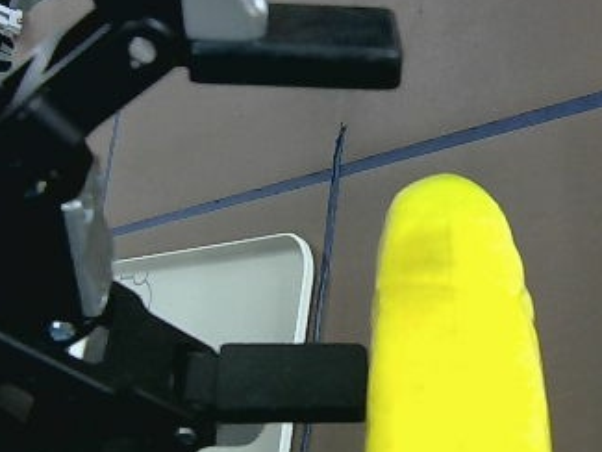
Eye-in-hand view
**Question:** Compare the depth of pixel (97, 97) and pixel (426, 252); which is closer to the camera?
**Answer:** Pixel (426, 252)

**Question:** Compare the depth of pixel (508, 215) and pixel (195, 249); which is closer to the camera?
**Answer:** Pixel (508, 215)

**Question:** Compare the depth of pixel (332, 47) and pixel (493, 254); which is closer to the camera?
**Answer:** Pixel (493, 254)

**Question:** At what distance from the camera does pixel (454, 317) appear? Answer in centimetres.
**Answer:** About 14.3cm

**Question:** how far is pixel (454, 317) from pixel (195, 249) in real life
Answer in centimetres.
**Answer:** About 63.6cm

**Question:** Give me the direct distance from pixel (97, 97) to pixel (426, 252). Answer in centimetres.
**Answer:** About 8.2cm

